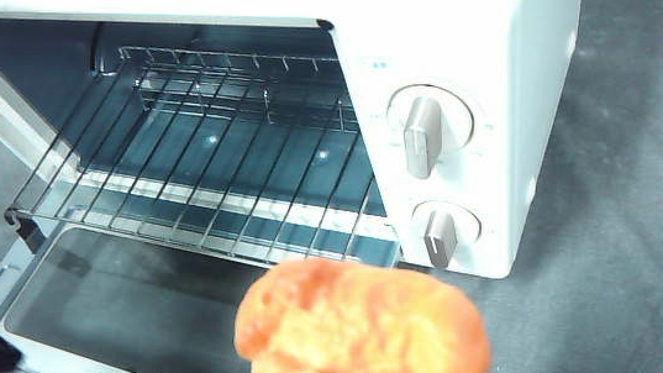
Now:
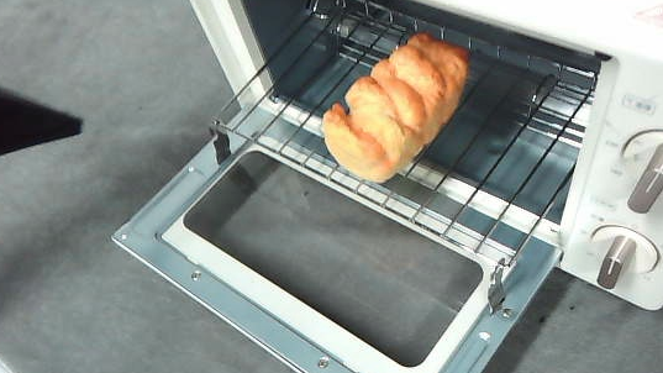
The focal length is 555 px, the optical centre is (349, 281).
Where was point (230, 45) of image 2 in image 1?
[7, 125]
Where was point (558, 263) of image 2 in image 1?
[401, 257]
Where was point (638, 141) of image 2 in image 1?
[395, 105]
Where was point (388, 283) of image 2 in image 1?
hidden
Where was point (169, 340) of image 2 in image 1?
out of view
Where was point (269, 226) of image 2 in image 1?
[111, 304]
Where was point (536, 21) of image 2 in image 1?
[241, 5]
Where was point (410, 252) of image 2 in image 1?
hidden
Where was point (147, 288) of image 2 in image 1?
out of view
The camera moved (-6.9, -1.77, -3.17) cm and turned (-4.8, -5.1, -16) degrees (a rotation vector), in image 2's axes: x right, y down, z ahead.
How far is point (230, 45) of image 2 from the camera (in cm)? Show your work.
In image 1: (7, 125)
Lens distortion: small
Corrected for the turn = (7, 125) rotated by (4.8, 5.1, 16) degrees = (122, 1)
Parallax in x = 122 - 230 = -108 px
Pixels from centre = 122 - 349 = -227 px
Depth = (focal length × move right - pixels from centre × move ahead) / parallax = (555 × (-6.9) - (-227) × (-3.17)) / (-108) = (-3829.5 - 719.59) / (-108) = -4549.09 / (-108) = 42.1 cm
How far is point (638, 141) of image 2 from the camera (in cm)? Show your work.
In image 1: (395, 105)
Lens distortion: small
Corrected for the turn = (395, 105) rotated by (4.8, 5.1, 16) degrees = (503, 77)
Parallax in x = 503 - 638 = -135 px
Pixels from centre = 503 - 349 = 154 px
Depth = (focal length × move right - pixels from centre × move ahead) / parallax = (555 × (-6.9) - 154 × (-3.17)) / (-135) = (-3829.5 - (-488.18)) / (-135) = -3341.32 / (-135) = 24.8 cm
